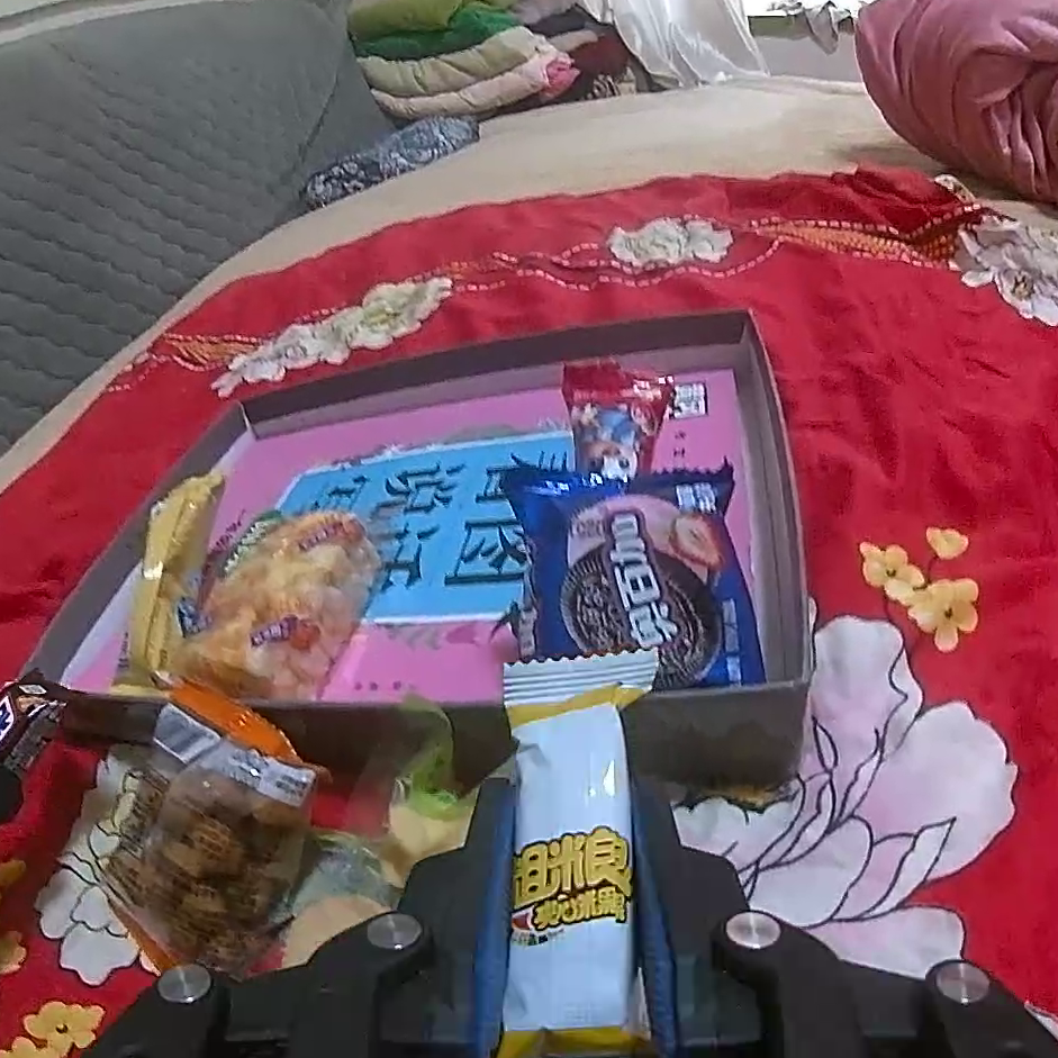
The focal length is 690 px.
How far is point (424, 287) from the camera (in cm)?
49.8
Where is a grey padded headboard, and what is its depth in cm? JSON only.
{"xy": [111, 172], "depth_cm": 69.3}
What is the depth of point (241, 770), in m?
0.164
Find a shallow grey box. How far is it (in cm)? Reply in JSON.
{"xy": [705, 735], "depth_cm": 16.4}
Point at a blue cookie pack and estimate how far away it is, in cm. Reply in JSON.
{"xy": [630, 562], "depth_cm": 17.3}
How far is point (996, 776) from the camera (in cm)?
15.1
